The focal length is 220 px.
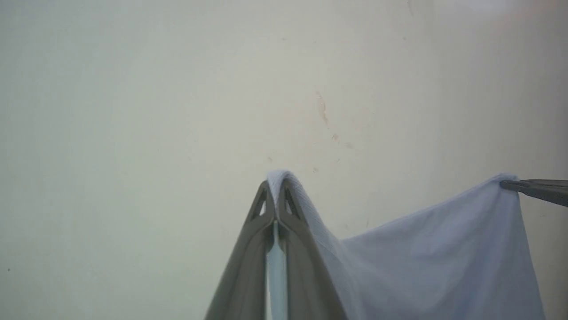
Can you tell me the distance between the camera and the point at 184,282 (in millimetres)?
523

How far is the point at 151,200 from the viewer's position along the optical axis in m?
0.51

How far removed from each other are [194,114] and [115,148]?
19.4cm

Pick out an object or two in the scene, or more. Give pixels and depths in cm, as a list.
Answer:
- pale wall (133,110): 49.6 cm

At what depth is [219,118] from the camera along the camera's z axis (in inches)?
20.68

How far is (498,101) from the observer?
24.09 inches

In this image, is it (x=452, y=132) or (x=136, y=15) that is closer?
(x=136, y=15)

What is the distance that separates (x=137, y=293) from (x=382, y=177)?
66.5 centimetres

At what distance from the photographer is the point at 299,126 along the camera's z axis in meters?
0.55

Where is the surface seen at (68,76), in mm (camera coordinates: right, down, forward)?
(-479, -170, 471)

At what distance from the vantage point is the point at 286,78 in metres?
0.54

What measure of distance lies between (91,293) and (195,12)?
708 millimetres

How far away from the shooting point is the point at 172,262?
0.52 meters

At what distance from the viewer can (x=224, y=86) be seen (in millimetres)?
522

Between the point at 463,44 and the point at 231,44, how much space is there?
0.65m

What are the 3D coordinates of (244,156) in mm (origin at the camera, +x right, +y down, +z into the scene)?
(-92, 9, 535)
